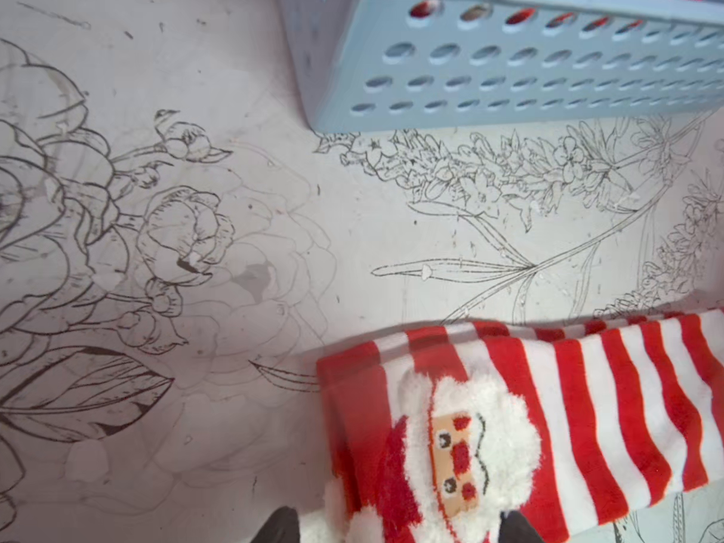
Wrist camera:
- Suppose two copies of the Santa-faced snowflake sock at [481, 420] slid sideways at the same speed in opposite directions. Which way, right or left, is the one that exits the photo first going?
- Right
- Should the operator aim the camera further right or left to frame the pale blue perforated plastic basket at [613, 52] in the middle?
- Right
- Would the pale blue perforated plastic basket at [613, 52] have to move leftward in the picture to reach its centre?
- Yes
